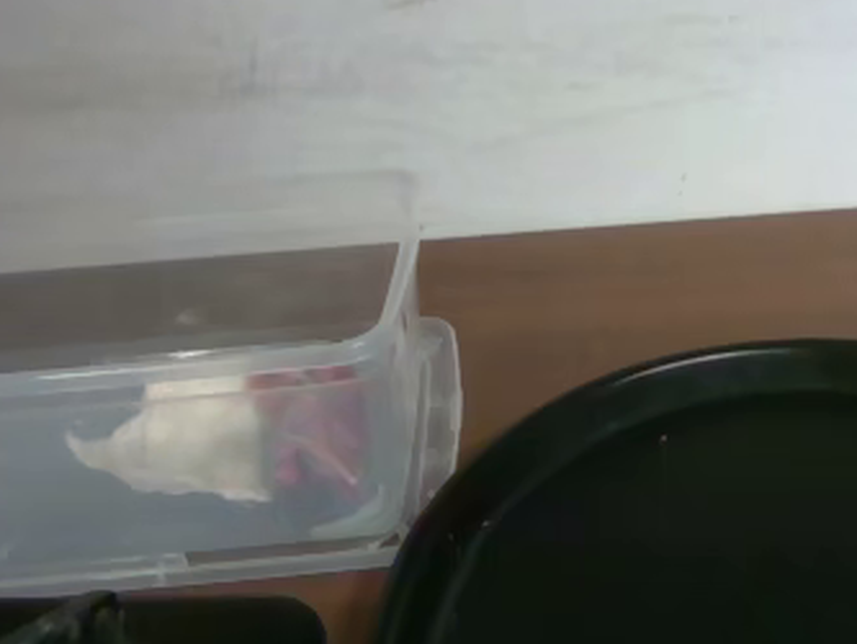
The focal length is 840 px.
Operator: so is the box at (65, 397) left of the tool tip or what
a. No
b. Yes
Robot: b.
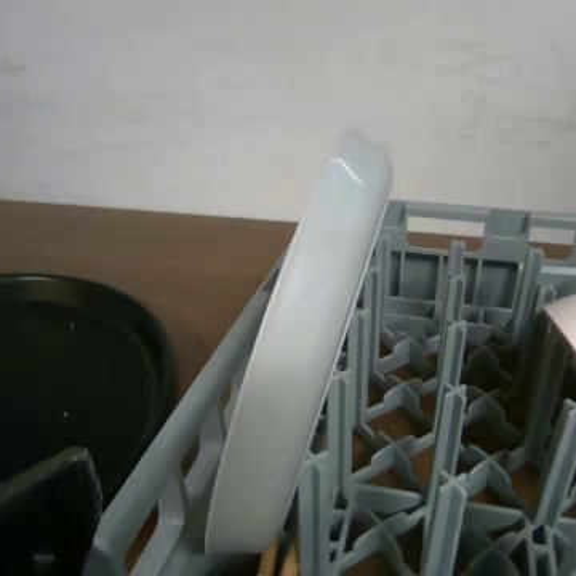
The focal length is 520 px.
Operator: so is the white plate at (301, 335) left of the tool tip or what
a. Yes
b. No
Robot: a.
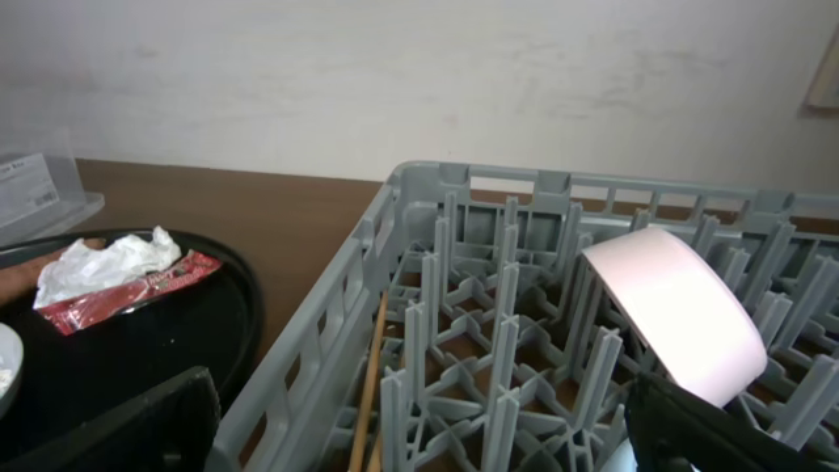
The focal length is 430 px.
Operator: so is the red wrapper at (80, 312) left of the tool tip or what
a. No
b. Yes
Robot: b.
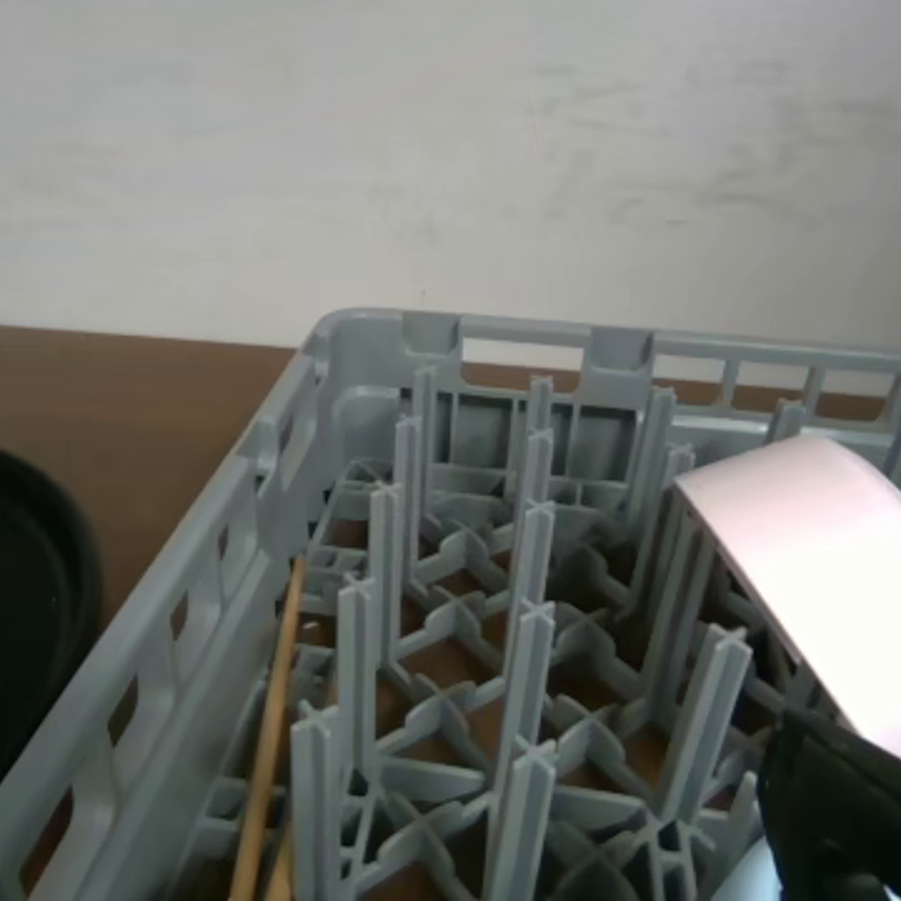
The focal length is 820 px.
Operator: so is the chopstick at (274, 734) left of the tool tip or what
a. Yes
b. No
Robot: a.
